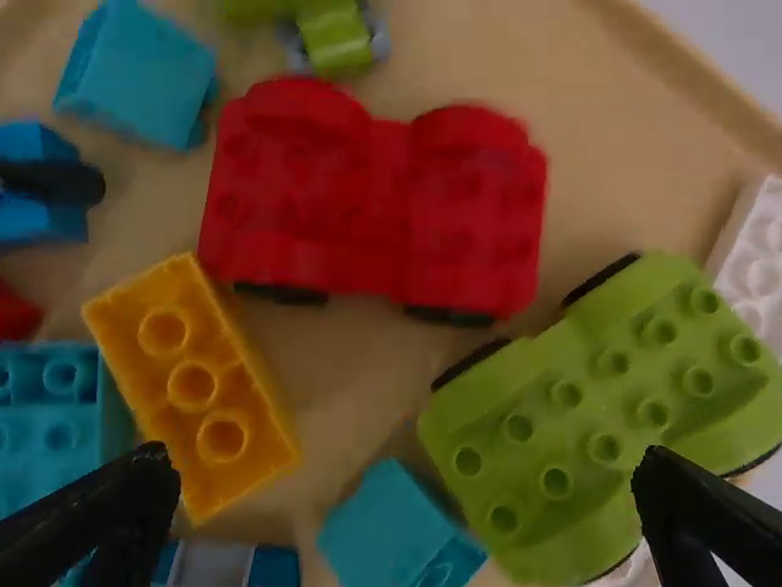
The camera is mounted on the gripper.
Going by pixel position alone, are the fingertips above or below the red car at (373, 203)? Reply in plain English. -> In the picture, the fingertips are below the red car at (373, 203).
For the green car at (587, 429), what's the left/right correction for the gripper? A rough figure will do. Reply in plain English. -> The arm's lateral step to align the jaws with the green car at (587, 429) is 5 centimetres to the right.
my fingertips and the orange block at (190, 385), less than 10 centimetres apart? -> Yes.
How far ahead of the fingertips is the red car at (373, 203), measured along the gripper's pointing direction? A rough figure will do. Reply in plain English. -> Projected onto the approach axis, the distance from the fingertips to the red car at (373, 203) comes to 6 centimetres.
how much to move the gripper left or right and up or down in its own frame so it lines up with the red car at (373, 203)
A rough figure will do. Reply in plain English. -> The in-plane displacement from the gripper axis to the red car at (373, 203) amounts to 1 centimetre to the left and 4 centimetres up.
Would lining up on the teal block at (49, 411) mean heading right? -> No.
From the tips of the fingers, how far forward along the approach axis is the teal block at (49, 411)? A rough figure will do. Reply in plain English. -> Measured along the approach axis, the fingertips are short of the teal block at (49, 411) by 3 centimetres.
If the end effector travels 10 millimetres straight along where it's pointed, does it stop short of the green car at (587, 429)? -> Yes.
